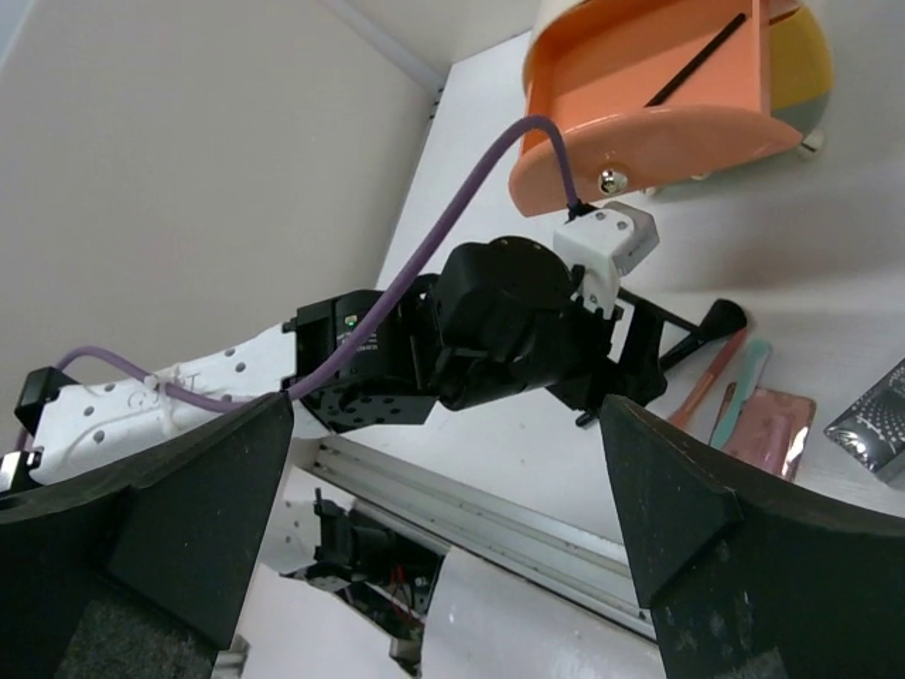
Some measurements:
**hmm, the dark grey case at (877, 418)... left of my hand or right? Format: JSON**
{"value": "right"}

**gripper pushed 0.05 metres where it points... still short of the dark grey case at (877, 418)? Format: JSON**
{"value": true}

